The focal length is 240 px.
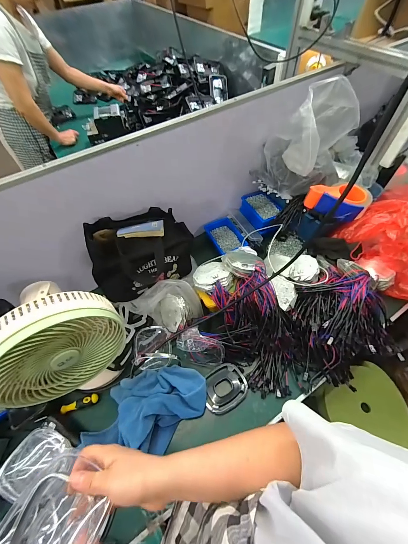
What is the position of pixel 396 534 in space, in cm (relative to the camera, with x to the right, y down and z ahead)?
(10.2, 13.9, 12.7)

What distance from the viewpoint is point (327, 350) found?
23.81 inches

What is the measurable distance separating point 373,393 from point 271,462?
80.1cm

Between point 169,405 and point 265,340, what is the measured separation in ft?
0.89

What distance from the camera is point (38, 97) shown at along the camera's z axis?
1096mm

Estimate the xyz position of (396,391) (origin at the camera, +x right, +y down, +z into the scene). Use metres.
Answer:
(0.665, 0.415, 0.831)

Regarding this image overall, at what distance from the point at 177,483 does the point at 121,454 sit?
7.7 centimetres

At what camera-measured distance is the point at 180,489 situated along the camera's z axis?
0.920 feet

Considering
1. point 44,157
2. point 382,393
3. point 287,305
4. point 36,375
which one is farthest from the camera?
point 44,157

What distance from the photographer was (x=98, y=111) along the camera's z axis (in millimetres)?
1153

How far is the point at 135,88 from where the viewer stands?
118.6cm

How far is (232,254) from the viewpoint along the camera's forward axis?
0.65 meters

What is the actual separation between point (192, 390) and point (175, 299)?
0.726ft

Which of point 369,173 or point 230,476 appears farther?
point 369,173

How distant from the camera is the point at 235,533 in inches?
8.35

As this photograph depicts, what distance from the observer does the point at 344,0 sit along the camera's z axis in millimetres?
661

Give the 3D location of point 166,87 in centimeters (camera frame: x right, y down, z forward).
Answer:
(-18.2, -90.5, 117.8)

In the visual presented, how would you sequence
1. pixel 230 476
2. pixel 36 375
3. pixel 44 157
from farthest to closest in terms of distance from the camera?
pixel 44 157 > pixel 36 375 > pixel 230 476

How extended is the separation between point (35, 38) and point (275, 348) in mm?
1601

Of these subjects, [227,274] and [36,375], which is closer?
[36,375]

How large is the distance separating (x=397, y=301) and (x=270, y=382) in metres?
0.46

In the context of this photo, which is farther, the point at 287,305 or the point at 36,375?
the point at 287,305

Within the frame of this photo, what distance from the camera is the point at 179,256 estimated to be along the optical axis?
2.110ft
